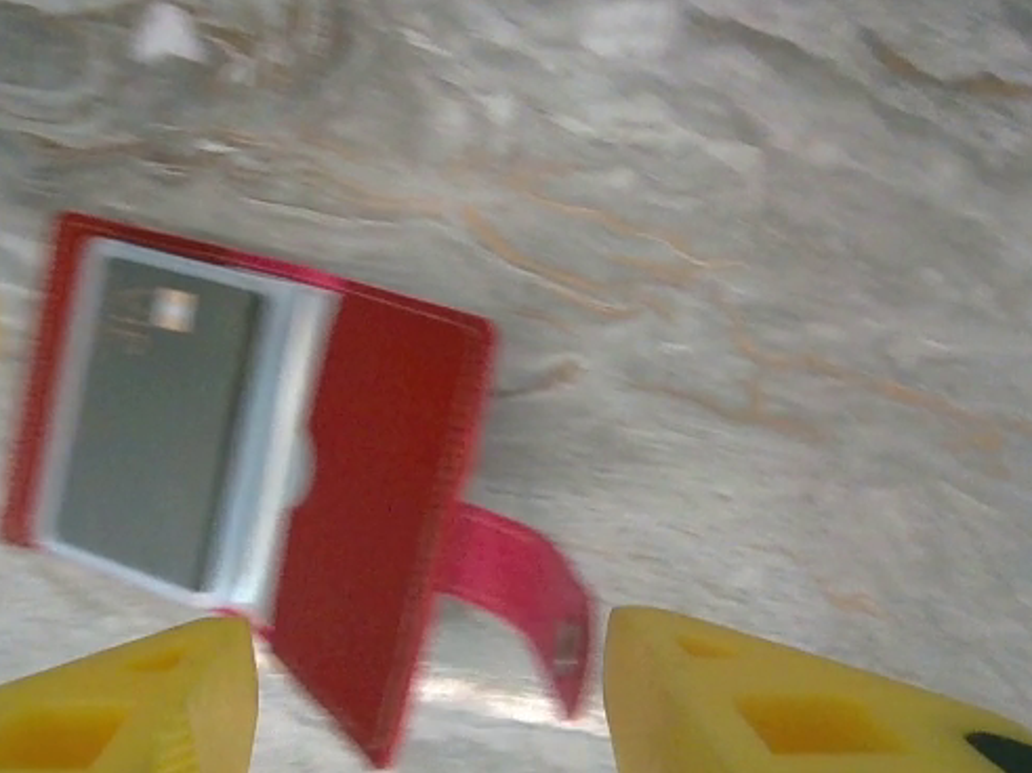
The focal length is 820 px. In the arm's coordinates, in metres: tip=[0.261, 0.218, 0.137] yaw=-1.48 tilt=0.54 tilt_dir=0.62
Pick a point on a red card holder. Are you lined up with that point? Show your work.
Red card holder: at (383, 534)
Spot straight below the gripper: (567, 485)
Error right in the picture ≈ -0.039 m
Error up in the picture ≈ -0.008 m
Picture right, in the arm's axes = (cos(yaw), sin(yaw)) = (cos(-1.48), sin(-1.48)) = (0.091, -0.996)
Picture up, in the arm's axes = (-sin(yaw), cos(yaw)) = (0.996, 0.091)
Move = error right × picture right + error up × picture up = -0.039 × (0.091, -0.996) + (-0.008) × (0.996, 0.091) = (-0.012, 0.038) m
Goal = tip + move = (0.261, 0.218) + (-0.012, 0.038) = (0.249, 0.256) m
Distance to move = √((-0.012)² + 0.038²) = 0.040 m
Lined up (within 0.02 m)? 0.040 ≥ 0.02, so no
